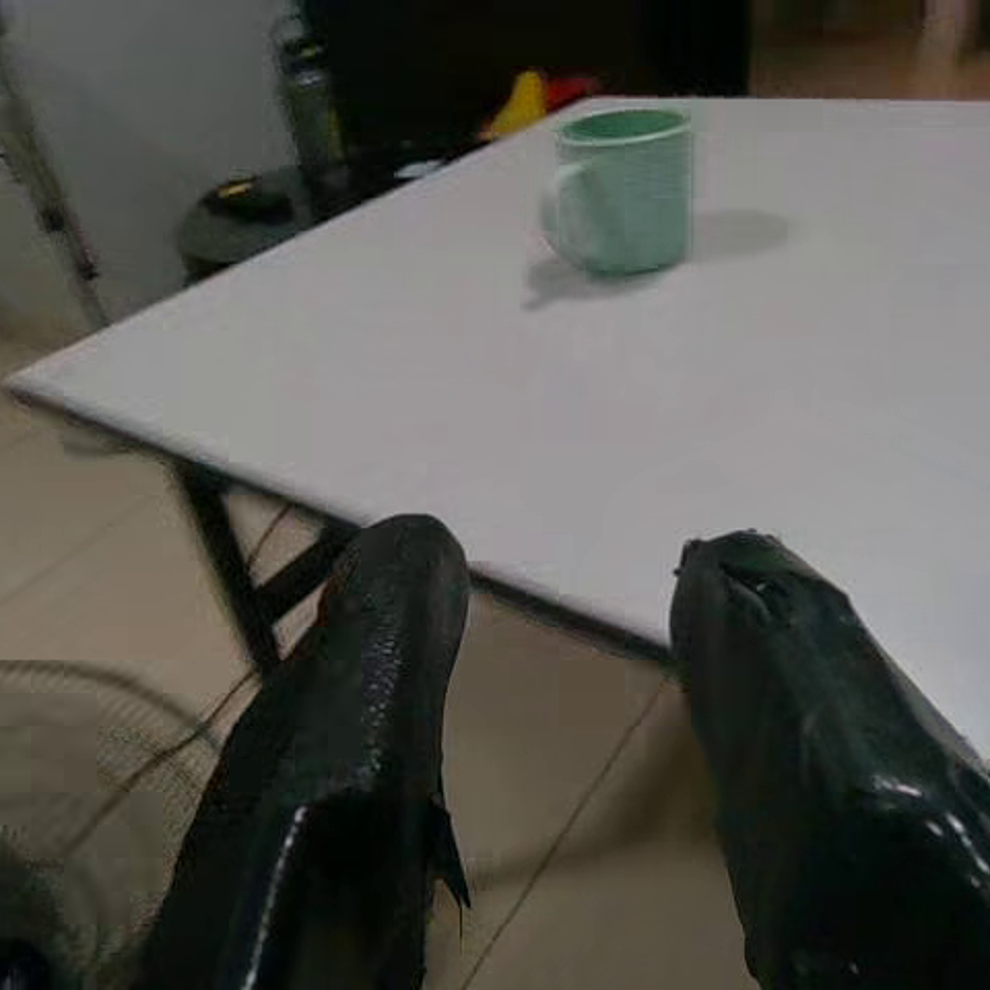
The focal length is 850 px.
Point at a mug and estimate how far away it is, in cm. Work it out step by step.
Position in the image: (621, 190)
Edge pixels: (549, 192), (691, 192)
Size in the image = 691 − 549 = 142 px
True size ≈ 8.5 cm
Depth = focal length × true size / size in the image = 850 × 8.5 / 142 = 50.9 cm
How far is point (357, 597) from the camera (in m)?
0.078
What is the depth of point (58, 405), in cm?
47.7
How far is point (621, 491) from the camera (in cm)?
32.7
